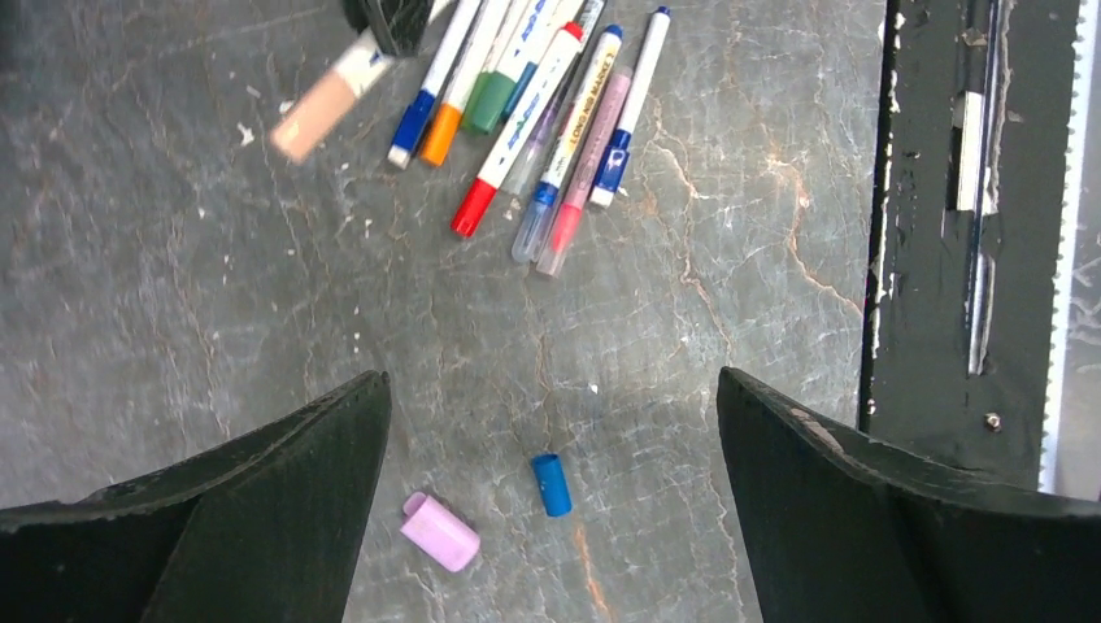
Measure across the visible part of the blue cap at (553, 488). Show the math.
True size: about 3.4 cm
Endpoints: (543, 454), (562, 515)
Size in the image = sqrt((562 - 543)^2 + (515 - 454)^2) = 64 px
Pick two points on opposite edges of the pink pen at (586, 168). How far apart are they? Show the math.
True size: about 11.7 cm
Endpoints: (546, 273), (626, 68)
Size in the image = sqrt((626 - 546)^2 + (273 - 68)^2) = 220 px
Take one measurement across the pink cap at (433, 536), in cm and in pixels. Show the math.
True size: about 2.3 cm
Endpoints: (423, 549), (452, 514)
Size in the image = sqrt((452 - 423)^2 + (549 - 514)^2) = 45 px
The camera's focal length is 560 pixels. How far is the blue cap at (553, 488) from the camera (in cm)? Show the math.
Distance from the camera = focal length * true size / size in the image = 560 * 3.4 / 64 = 29.8 cm
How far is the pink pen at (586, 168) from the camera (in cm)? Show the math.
Distance from the camera = focal length * true size / size in the image = 560 * 11.7 / 220 = 29.8 cm
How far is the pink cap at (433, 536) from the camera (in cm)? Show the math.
Distance from the camera = focal length * true size / size in the image = 560 * 2.3 / 45 = 28.6 cm
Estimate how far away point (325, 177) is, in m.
0.293
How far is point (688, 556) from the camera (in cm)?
32.7
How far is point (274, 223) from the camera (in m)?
0.292
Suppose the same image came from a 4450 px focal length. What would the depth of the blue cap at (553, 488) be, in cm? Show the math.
Distance from the camera = focal length * true size / size in the image = 4450 * 3.4 / 64 = 236.4 cm
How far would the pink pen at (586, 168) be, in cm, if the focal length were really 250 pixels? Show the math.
Distance from the camera = focal length * true size / size in the image = 250 * 11.7 / 220 = 13.3 cm
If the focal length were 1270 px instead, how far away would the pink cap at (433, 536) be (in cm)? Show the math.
Distance from the camera = focal length * true size / size in the image = 1270 * 2.3 / 45 = 64.9 cm
